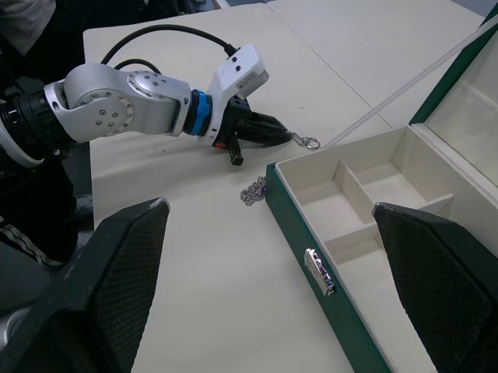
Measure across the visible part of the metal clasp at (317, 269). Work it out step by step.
Real span ~ 3.6 cm
Endpoints: (306, 250), (332, 293)
Apparent span = sqrt((332 - 306)**2 + (293 - 250)**2) = 50 px
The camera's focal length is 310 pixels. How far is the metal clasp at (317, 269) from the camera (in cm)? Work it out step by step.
Depth = focal length * real span / apparent span = 310 * 3.6 / 50 = 22.3 cm
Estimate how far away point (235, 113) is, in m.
0.328
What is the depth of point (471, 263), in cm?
6.3
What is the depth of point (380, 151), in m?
0.329
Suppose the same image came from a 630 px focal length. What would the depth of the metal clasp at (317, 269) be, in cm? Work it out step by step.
Depth = focal length * real span / apparent span = 630 * 3.6 / 50 = 45.4 cm
